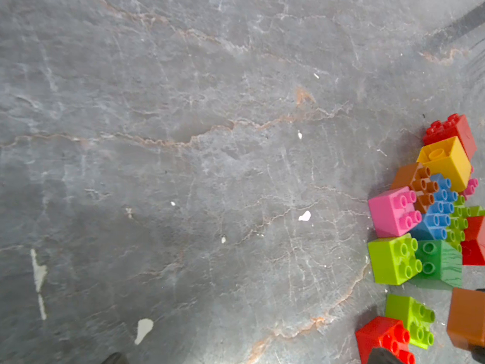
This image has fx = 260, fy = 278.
measured depth of the lego at pixel (473,324): 0.171 meters
the pink brick at pixel (396,216) breadth: 0.036 meters
which nearer the yellow brick at pixel (442,156) vs the pink brick at pixel (396,216): the pink brick
